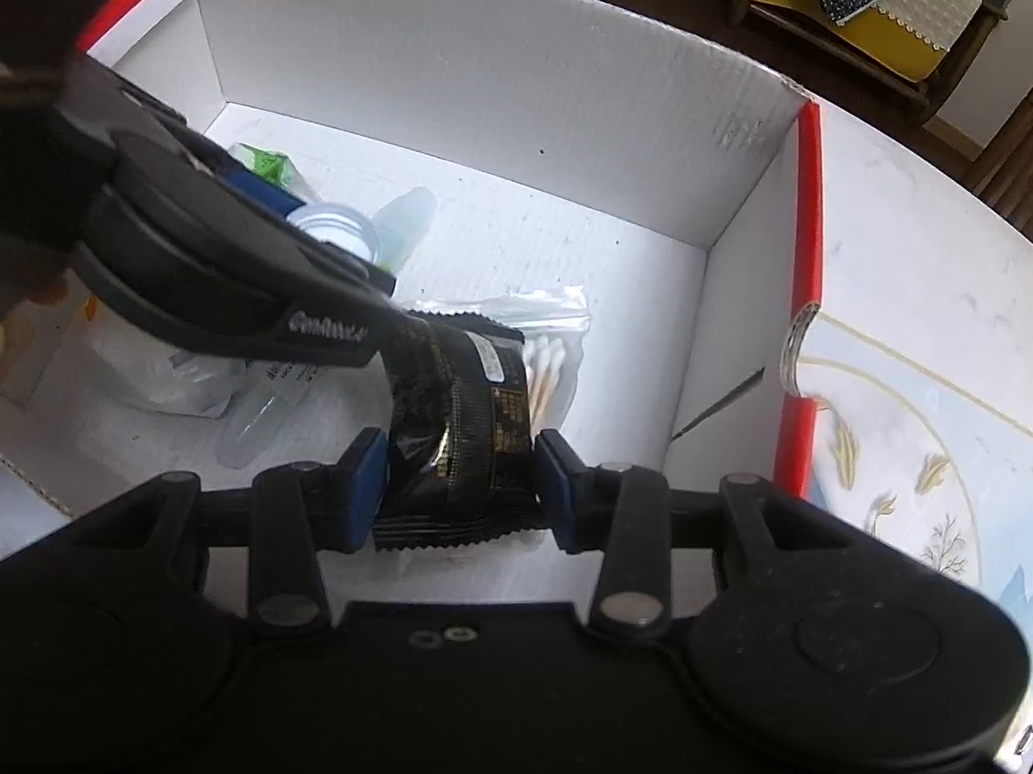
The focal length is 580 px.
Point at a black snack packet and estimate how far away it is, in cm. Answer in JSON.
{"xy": [459, 458], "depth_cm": 13.3}
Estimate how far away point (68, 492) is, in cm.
20.0
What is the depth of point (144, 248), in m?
0.07
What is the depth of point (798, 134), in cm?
17.8
